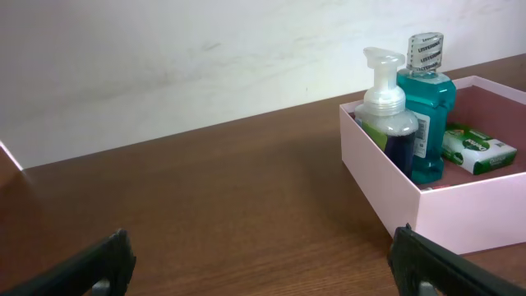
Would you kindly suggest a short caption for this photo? Toiletries in a pink box on a brown table
Does the container seen at column 386, row 193 lie closer than 10 centimetres to the tips of the claw? Reply YES or NO. NO
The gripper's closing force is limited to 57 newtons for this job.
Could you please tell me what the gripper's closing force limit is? The gripper's closing force limit is 57 newtons.
Which way to the pump bottle seen at column 386, row 115 from the tool tip, left or right? right
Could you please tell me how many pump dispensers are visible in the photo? There is one pump dispenser visible.
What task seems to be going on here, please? Possibly packing or unpacking toiletries
